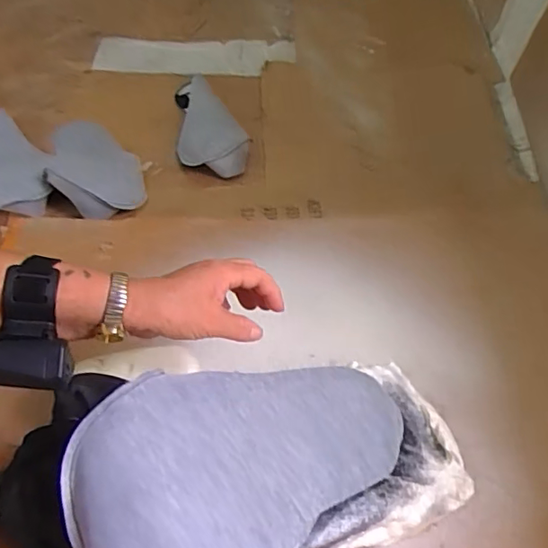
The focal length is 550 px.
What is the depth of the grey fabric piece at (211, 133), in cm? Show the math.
Edge pixels: (177, 91), (240, 175)
Actual size: about 18.7 cm
Size in pixels = sqrt((240 - 177)^2 + (175 - 91)^2) = 105 px
Distance = focal length * actual size / size in pixels = 550 * 18.7 / 105 = 98.0 cm
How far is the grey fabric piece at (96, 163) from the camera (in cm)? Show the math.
Edge pixels: (45, 170), (142, 170)
Actual size: about 15.7 cm
Size in pixels = 142 - 45 = 97 px
Distance = focal length * actual size / size in pixels = 550 * 15.7 / 97 = 89.0 cm
